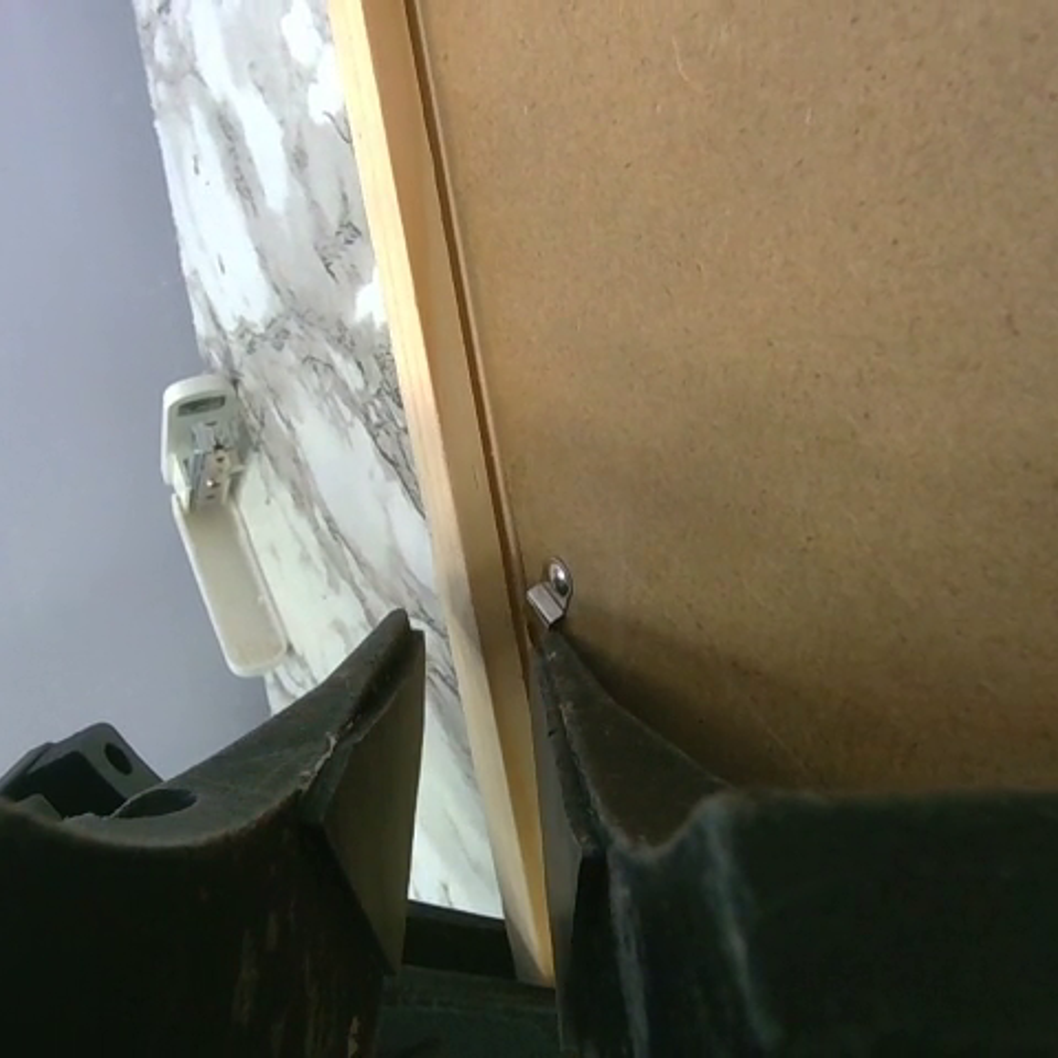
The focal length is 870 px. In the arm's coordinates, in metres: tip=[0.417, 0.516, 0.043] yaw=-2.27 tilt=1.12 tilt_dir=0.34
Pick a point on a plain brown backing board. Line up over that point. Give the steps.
Plain brown backing board: pixel (834, 281)
Spot straight below the gripper: (488, 645)
Gap right in the picture ≈ 0.059 m
Gap up in the picture ≈ 0.067 m
Picture right, in the arm's axes = (cos(yaw), sin(yaw)) = (cos(-2.27), sin(-2.27)) = (-0.644, -0.765)
Picture up, in the arm's axes = (-sin(yaw), cos(yaw)) = (0.765, -0.644)
Move = gap right · picture right + gap up · picture up = 0.059 · (-0.644, -0.765) + 0.067 · (0.765, -0.644) = (0.013, -0.088) m
Goal = tip + move = (0.417, 0.516) + (0.013, -0.088) = (0.430, 0.428) m
Length of the move = √(0.013² + (-0.088)²) = 0.089 m
Already lined up (within 0.02 m)? 0.089 ≥ 0.02, so no
